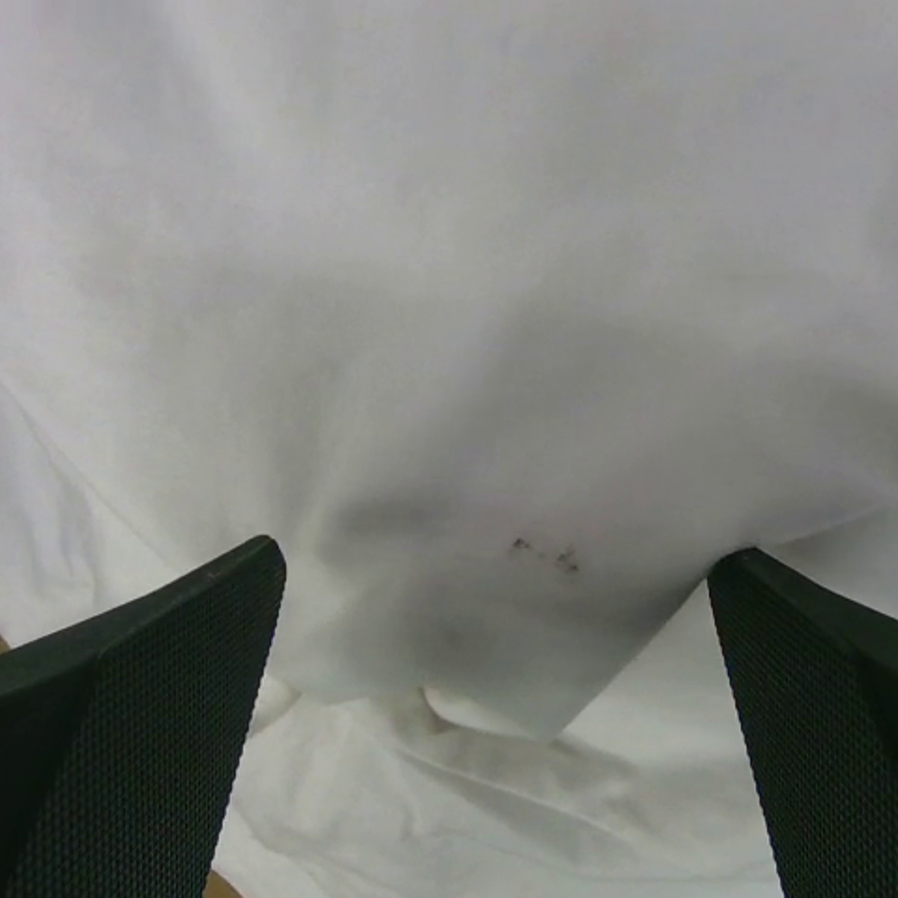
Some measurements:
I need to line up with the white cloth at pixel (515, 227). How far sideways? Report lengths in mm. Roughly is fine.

6 millimetres to the right

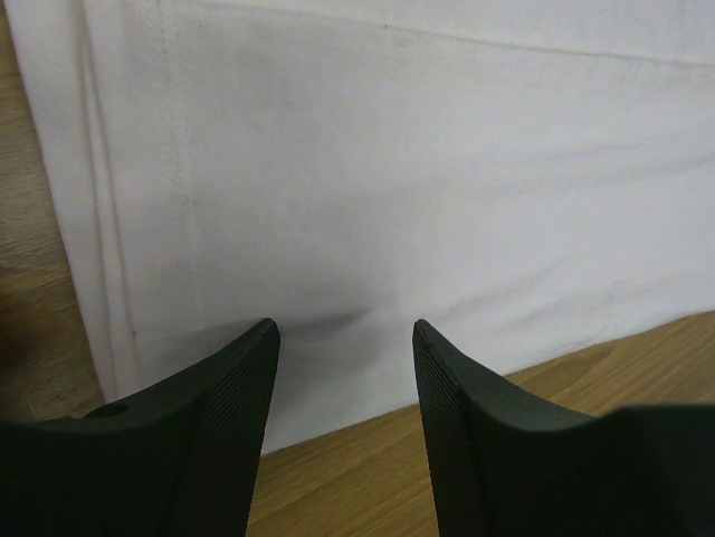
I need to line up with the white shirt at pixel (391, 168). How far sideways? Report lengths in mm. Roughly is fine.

18 millimetres to the right

